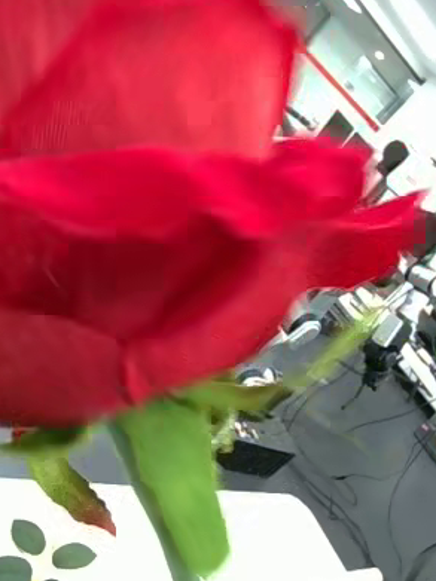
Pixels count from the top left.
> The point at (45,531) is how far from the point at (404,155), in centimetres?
Straight line: 200.5 cm.
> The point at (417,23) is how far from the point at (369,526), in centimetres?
Straight line: 463.2 cm.
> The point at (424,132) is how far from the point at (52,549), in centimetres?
Straight line: 601.3 cm.
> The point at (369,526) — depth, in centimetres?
296.3 cm, roughly.
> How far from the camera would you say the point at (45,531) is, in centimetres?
Close to 59.9 cm.
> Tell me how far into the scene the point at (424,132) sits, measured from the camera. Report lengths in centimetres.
Looks like 587.3 cm.
